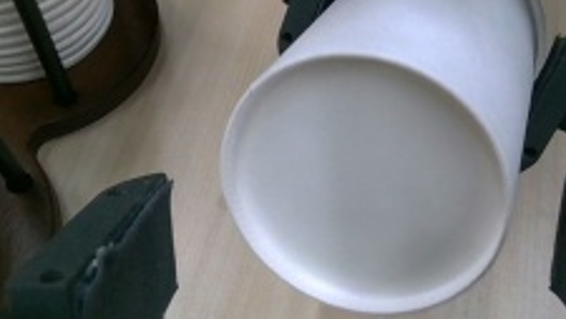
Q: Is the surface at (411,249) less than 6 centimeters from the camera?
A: No.
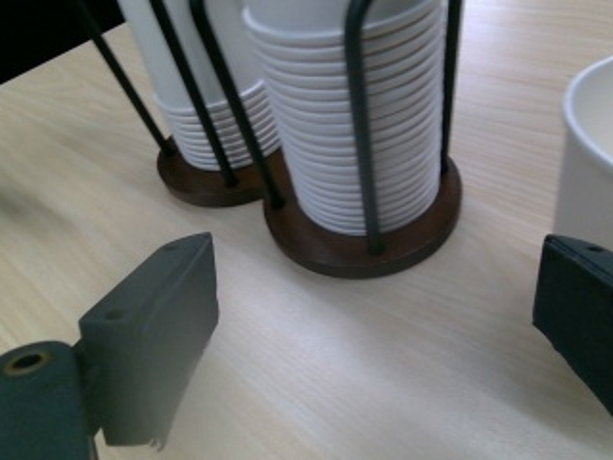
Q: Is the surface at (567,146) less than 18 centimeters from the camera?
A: Yes.
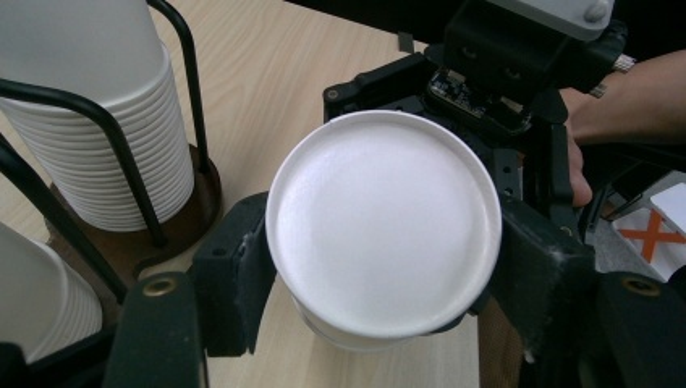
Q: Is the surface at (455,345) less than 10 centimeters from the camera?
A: No.
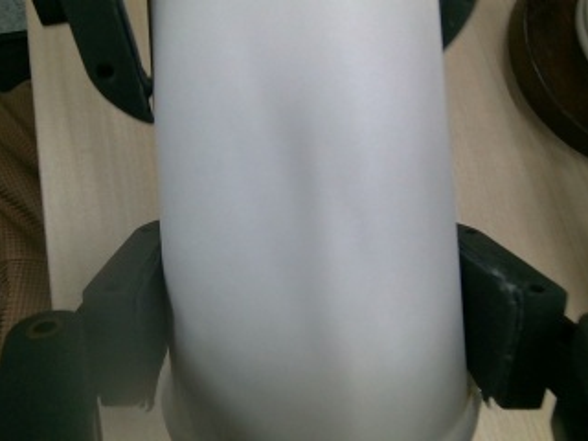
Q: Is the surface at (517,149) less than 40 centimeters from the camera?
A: Yes.
